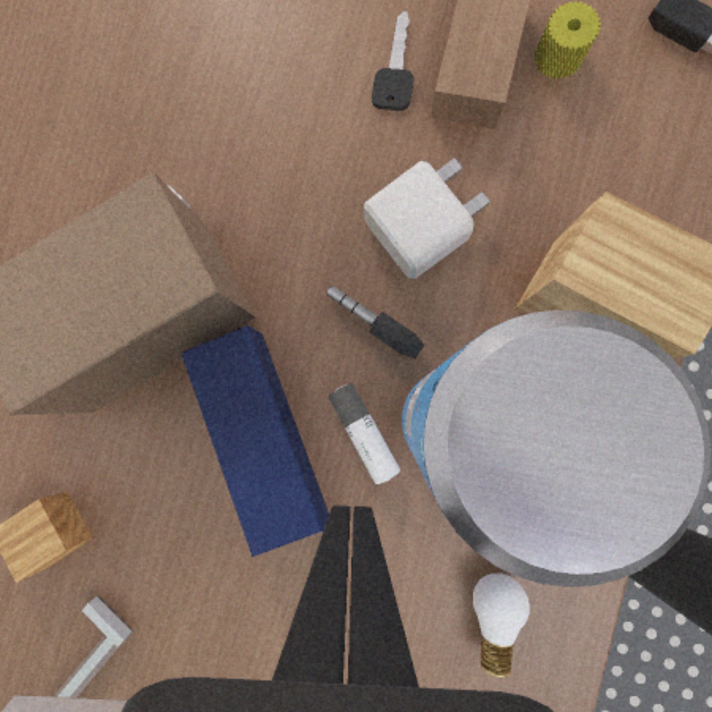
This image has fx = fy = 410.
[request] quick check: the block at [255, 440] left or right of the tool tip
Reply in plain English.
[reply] Relative to my fingers, the block at [255, 440] is on my left.
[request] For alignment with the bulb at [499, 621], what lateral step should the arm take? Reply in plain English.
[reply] Seen from the wrist camera, the bulb at [499, 621] is offset from the fingertips by 0.064m to the right.
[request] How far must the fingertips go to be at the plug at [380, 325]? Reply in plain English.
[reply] Right now, the plug at [380, 325] is 0.096m from the gripper tips.
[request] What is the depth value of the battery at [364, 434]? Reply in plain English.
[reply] The battery at [364, 434] is at a depth of 0.198m.
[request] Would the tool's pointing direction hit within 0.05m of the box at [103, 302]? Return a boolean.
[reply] false
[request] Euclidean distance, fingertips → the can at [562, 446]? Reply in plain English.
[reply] The gap from the gripper tips to the can at [562, 446] is around 0.087m.
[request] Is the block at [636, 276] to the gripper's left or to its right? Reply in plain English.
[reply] In this image, the block at [636, 276] sits on the gripper's right.
